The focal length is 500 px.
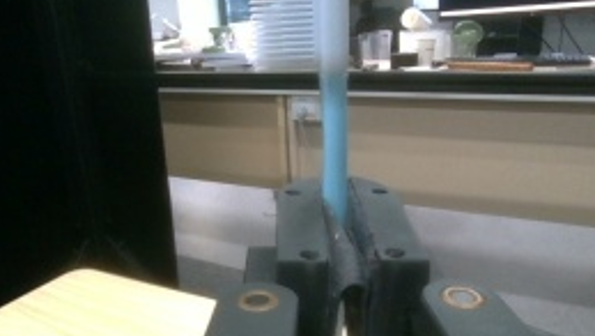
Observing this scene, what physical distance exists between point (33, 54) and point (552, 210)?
4.895ft

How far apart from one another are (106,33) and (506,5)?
4.019ft

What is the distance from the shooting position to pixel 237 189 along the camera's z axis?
2.79 metres

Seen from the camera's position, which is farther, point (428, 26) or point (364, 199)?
point (428, 26)

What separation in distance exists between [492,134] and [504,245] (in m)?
0.77

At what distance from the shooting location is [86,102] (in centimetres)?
140.1

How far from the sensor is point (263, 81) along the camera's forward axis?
46.15 inches

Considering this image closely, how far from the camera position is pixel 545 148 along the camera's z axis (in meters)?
1.36

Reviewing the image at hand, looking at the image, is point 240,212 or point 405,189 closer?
point 405,189

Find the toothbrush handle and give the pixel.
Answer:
(334, 141)

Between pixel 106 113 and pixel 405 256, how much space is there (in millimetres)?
1432

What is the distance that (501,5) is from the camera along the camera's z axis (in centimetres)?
163.7

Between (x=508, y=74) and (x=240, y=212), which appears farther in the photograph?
(x=240, y=212)

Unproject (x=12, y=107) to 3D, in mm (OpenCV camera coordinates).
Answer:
(-757, -161, 1309)

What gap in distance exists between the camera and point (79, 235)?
149.9 cm

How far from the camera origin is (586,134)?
1.31m

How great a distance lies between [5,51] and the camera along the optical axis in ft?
4.19

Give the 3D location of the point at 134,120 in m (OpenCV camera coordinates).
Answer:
(-0.447, -0.128, 1.361)
